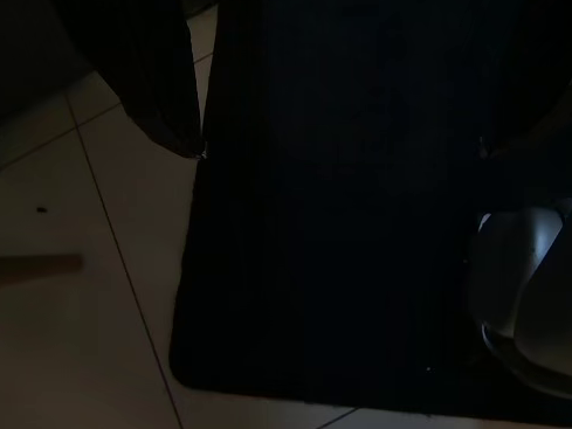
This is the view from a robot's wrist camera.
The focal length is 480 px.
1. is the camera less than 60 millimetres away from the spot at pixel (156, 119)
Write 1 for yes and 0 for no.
0
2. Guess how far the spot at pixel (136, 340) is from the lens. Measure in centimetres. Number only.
64.3
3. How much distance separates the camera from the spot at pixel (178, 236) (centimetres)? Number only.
64.3
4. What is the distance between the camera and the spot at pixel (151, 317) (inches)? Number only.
25.3
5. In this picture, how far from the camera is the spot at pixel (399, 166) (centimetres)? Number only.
60.4
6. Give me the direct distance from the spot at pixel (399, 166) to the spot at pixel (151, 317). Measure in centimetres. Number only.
38.0
